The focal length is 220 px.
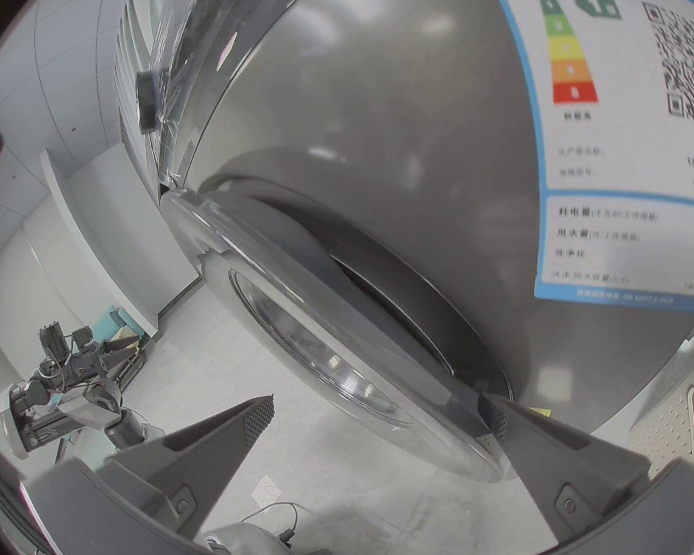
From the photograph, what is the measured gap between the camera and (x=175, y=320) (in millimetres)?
2208

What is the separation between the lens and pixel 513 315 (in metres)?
0.069

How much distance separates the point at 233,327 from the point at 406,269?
5.589 ft

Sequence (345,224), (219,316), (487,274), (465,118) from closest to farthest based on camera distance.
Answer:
(465,118) < (487,274) < (345,224) < (219,316)

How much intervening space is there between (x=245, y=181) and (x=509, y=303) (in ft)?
0.485

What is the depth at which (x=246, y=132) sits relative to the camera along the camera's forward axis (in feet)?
0.300

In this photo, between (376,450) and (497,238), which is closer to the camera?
(497,238)

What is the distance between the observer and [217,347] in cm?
139.7

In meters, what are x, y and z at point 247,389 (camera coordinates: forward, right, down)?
(0.966, -0.495, 0.538)

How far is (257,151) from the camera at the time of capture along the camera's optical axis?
3.80 inches

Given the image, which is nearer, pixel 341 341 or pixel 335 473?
pixel 341 341

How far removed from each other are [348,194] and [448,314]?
0.067 metres

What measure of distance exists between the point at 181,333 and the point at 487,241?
2.546 m

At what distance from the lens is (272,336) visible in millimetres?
393

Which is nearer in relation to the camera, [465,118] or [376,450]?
[465,118]

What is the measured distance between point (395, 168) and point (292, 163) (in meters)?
0.048

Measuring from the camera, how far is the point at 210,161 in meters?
0.131

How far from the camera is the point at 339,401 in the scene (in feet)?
1.267

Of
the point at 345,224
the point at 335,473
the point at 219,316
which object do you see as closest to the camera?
the point at 345,224

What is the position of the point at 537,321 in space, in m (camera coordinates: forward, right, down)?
(0.063, 0.070, 0.016)

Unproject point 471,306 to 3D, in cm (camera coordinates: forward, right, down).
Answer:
(8.0, 5.0, 1.1)

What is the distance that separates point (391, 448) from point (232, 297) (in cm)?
57.3

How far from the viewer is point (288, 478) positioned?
21.54 inches
